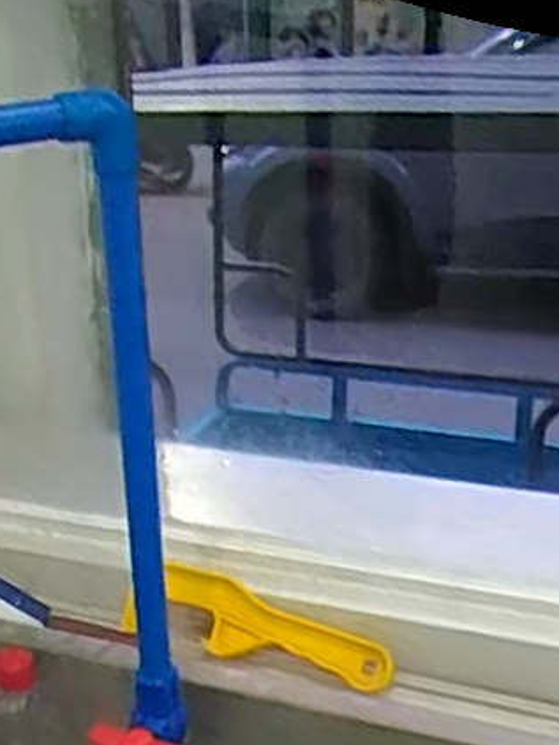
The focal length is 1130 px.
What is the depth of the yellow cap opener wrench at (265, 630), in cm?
80.0
